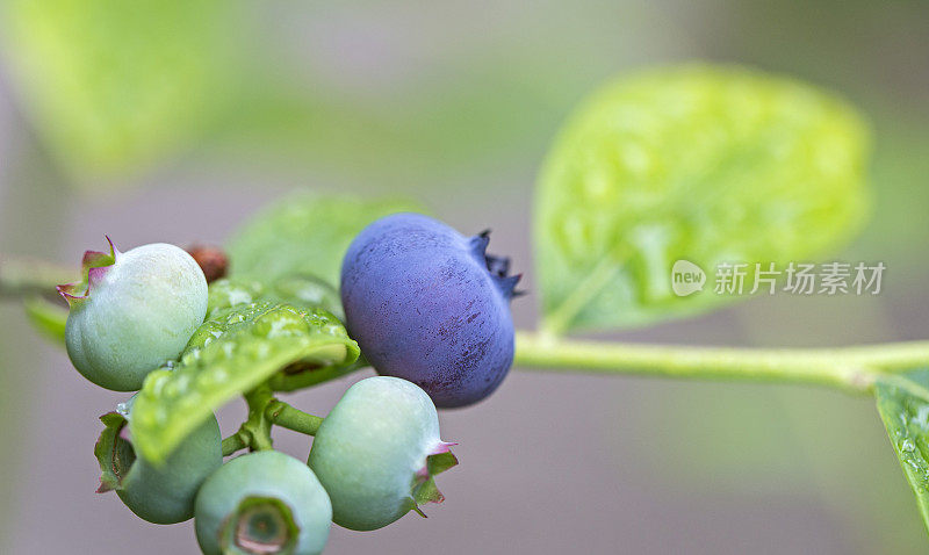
Input: Given 200 millimeters, is the blueberry calyx crown at pixel x=496, y=266 nearer the camera than that?
Output: yes
Input: When you look at this photo, can you tell me which of the two, the point at x=580, y=175 or the purple blueberry at pixel x=430, y=307, is positioned farther away from the camera that took it?
Output: the point at x=580, y=175
Input: does the camera sit more than 100 millimeters from the unripe green berry at pixel x=132, y=312
Output: no
Input: Need depth of the point at x=728, y=267 from the camera. Give it in millimeters.
Output: 132 millimeters
